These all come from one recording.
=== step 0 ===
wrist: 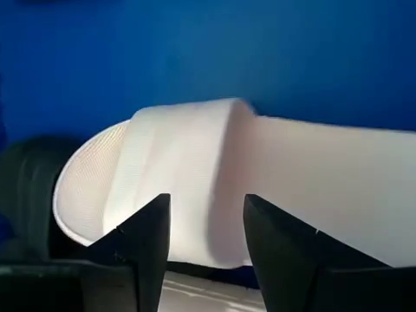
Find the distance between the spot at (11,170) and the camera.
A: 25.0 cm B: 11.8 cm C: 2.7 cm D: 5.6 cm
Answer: A
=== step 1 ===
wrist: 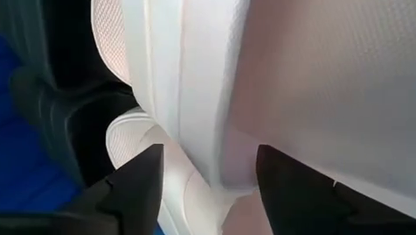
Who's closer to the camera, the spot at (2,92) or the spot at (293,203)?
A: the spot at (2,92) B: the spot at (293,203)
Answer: B
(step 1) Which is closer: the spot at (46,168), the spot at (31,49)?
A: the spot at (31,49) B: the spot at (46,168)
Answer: A
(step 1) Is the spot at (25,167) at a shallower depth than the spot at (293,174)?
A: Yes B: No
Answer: B
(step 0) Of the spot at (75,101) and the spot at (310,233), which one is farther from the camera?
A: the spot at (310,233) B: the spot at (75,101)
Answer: B
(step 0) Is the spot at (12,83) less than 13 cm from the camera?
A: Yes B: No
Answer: B
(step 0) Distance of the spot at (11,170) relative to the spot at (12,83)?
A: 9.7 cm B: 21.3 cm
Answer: A
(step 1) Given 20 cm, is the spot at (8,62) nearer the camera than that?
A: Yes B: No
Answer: B
